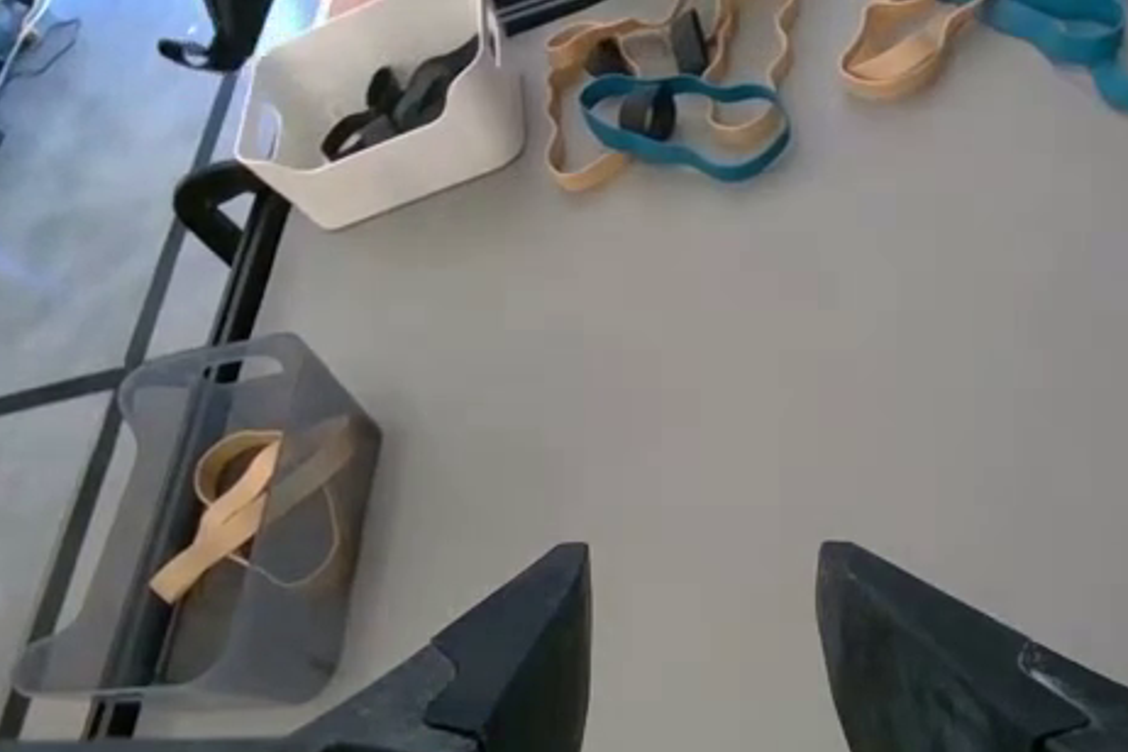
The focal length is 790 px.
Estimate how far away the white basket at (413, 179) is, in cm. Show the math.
True size ~ 20.3 cm
Edges: (241, 158), (501, 59)
Size in pixels = sqrt((501 - 241)**2 + (158 - 59)**2) = 278 px
Distance from the camera = focal length * true size / size in pixels = 790 * 20.3 / 278 = 57.7 cm
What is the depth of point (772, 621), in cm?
35.8
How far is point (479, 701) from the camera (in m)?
0.064
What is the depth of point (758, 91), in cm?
49.0
